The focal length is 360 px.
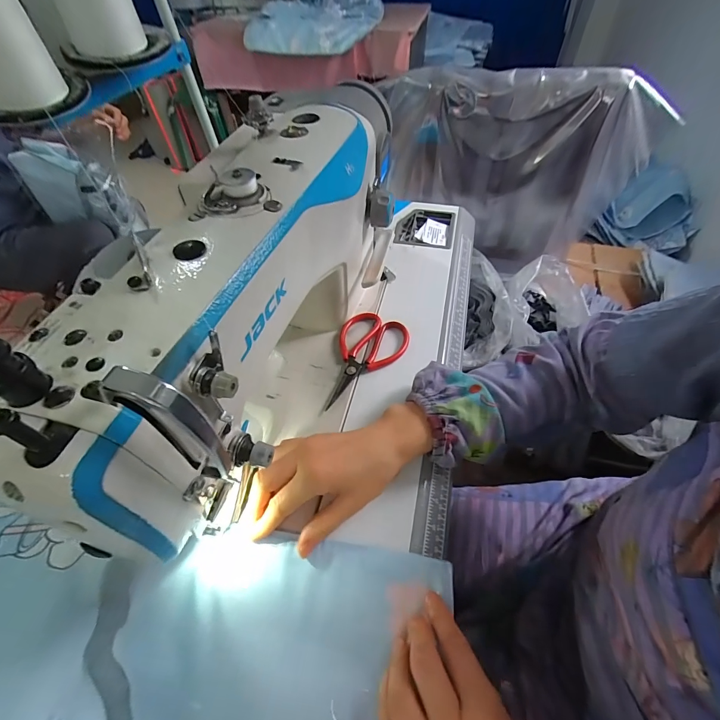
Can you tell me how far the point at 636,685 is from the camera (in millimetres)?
290

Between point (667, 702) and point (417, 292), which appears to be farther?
point (417, 292)

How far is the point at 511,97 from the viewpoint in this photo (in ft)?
2.487

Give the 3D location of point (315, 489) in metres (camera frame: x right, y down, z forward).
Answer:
(-0.038, 0.112, 0.315)

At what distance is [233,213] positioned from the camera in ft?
0.849

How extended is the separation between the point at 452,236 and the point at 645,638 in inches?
21.97

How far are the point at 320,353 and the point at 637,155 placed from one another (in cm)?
92.7

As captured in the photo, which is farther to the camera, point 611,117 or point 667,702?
point 611,117

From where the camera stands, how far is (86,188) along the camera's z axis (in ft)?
3.898

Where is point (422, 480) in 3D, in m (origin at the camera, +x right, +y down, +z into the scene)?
(0.064, 0.121, 0.368)

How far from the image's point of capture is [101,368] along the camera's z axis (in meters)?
0.176

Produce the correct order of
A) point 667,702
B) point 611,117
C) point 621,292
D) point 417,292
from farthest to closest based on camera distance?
1. point 621,292
2. point 611,117
3. point 417,292
4. point 667,702

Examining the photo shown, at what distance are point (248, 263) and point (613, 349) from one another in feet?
1.050

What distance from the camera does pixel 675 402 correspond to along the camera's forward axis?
298 mm

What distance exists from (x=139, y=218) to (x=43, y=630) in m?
1.384

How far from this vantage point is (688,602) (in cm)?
23.3

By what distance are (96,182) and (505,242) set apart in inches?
51.12

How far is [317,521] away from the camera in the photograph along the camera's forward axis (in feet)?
1.056

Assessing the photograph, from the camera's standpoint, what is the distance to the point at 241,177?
263mm

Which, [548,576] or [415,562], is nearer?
[415,562]

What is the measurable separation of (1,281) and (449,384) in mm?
1790

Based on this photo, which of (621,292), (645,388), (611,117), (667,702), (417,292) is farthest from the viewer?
(621,292)

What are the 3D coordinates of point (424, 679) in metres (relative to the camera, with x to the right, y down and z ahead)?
(0.043, 0.210, 0.240)
